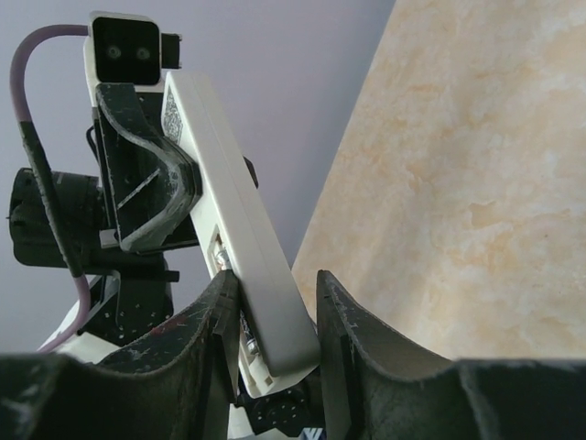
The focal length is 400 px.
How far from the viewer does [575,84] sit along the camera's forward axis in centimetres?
36.0

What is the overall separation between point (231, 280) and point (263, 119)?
591 millimetres

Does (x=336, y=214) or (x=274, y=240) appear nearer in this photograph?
(x=274, y=240)

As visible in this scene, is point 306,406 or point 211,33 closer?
point 306,406

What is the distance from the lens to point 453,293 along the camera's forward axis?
0.416 metres

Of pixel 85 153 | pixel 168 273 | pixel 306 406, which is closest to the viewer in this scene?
pixel 168 273

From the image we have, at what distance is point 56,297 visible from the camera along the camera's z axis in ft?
2.089

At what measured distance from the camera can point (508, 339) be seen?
0.354 meters

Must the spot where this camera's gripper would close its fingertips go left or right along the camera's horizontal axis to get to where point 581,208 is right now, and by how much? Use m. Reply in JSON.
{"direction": "right", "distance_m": 0.246}

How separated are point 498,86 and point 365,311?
0.425m

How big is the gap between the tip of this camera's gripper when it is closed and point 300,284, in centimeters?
54.1

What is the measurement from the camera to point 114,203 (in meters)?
0.214

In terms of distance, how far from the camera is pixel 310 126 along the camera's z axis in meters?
0.721

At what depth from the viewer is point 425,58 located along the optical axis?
549 millimetres

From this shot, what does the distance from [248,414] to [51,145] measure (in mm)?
467

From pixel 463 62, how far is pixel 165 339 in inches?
20.26

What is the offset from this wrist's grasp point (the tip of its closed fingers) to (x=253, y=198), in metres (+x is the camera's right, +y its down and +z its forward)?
(-0.011, -0.030, 0.006)

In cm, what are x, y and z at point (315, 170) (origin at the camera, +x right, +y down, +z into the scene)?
(4.2, -9.2, 75.0)

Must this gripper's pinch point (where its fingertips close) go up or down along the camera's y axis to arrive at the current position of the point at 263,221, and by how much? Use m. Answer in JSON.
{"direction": "up", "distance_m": 0.021}

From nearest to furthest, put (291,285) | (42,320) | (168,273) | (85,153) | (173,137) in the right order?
(291,285) → (173,137) → (168,273) → (85,153) → (42,320)

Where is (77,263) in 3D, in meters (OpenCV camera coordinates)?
(-0.149, 0.030, 0.270)

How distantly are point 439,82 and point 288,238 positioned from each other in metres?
0.390

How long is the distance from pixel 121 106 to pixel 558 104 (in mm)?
378

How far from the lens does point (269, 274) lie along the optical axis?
5.39 inches

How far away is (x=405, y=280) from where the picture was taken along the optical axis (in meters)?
0.479

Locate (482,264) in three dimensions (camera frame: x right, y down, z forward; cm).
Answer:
(18.9, 4.5, 39.5)

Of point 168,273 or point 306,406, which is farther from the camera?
point 306,406
